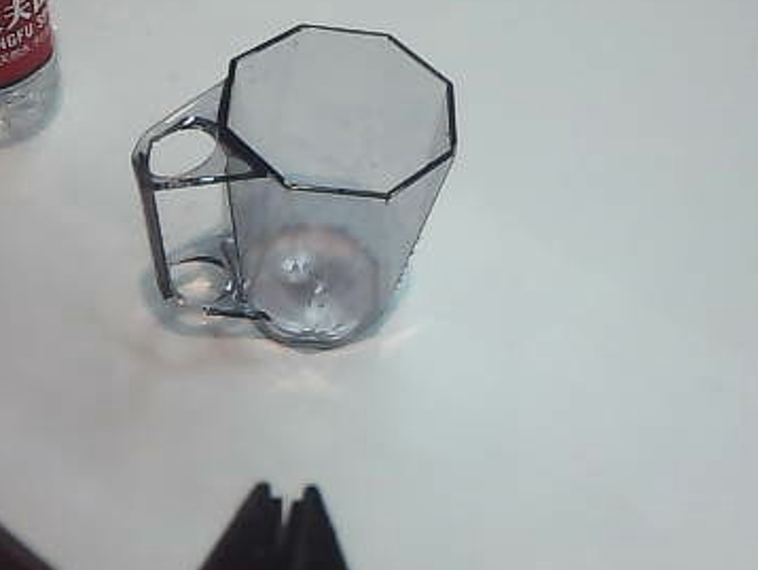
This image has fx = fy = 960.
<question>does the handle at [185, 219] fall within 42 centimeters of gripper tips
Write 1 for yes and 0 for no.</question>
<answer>1</answer>
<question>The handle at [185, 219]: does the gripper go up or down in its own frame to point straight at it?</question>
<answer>down</answer>
